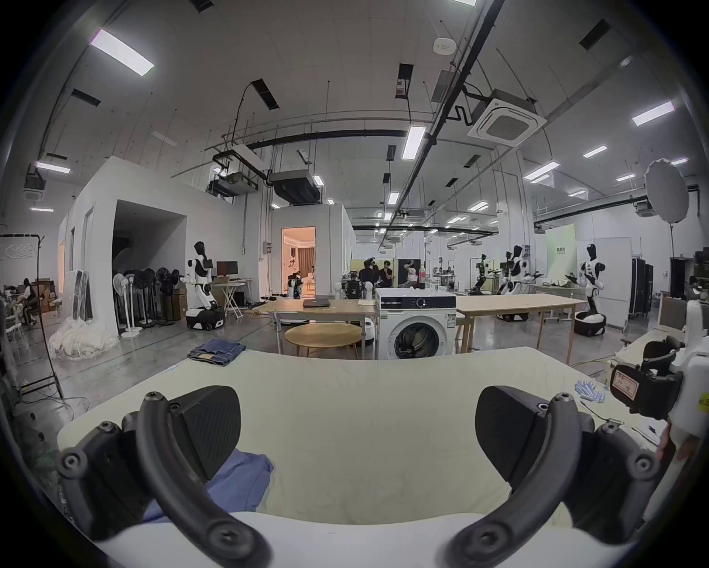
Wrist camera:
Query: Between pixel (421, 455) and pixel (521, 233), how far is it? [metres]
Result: Around 7.2 metres.
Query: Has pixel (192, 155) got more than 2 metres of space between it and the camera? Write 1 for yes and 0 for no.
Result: 1
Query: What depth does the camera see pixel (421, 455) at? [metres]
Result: Around 0.4 metres.
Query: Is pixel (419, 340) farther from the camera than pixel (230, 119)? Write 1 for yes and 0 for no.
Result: 0
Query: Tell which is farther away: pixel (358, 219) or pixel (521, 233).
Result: Pixel (358, 219).
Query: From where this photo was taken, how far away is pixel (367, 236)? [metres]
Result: Around 8.2 metres.
